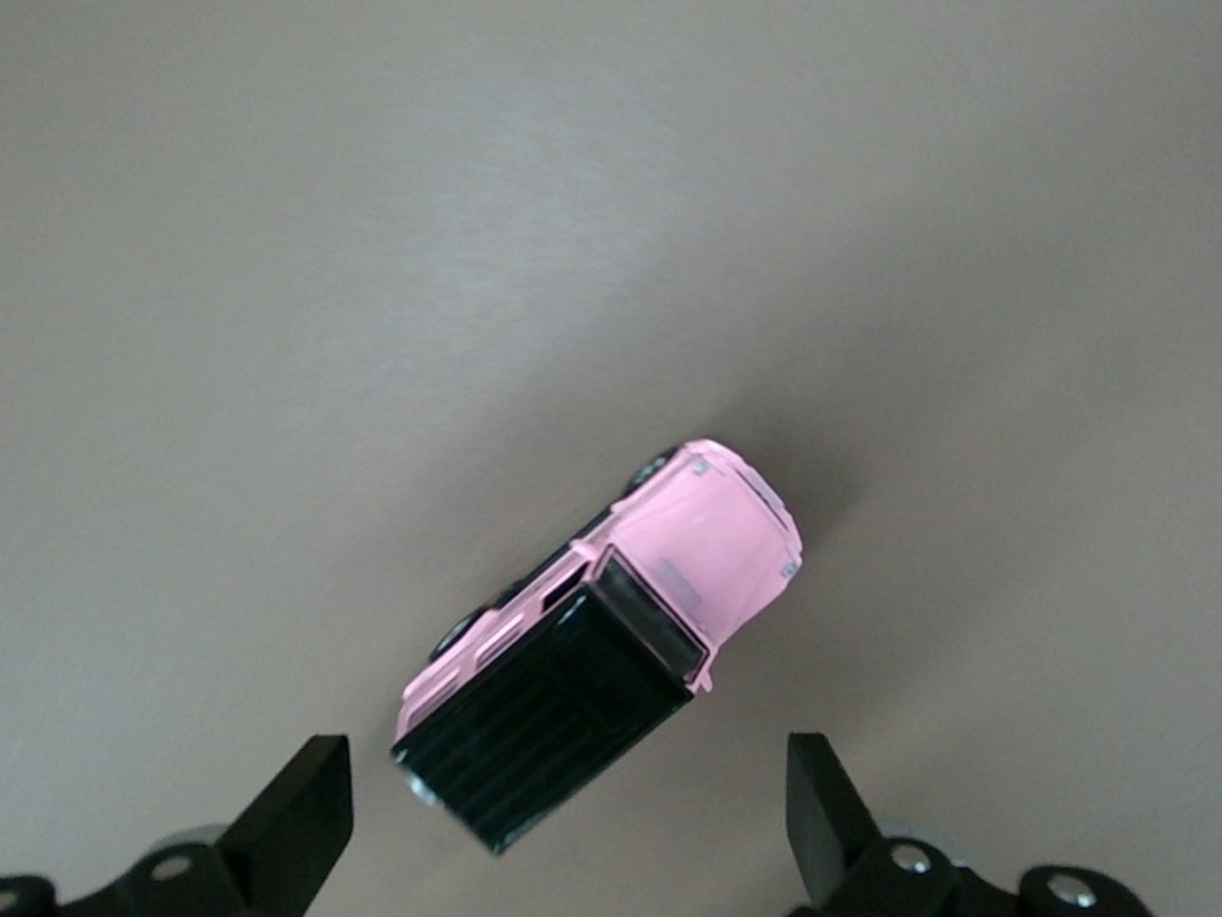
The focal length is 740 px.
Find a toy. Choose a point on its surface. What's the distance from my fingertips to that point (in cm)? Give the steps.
Where the fingertips would meet: at (570, 746), depth ≈ 16.4 cm
Toy: at (569, 667), depth ≈ 18.7 cm
Ahead = object depth - fingertip depth = 18.7 - 16.4 = 2.3 cm
Right of the fingertips ≈ -0.2 cm
Down from the fingertips ≈ -1.2 cm
Total distance = sqrt(ahead^2 + right^2 + down^2) = sqrt(2.3^2 + (-0.2)^2 + (-1.2)^2) = 2.6 cm
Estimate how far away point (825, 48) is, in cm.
21.4
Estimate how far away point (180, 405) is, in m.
0.23
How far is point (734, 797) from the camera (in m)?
0.25
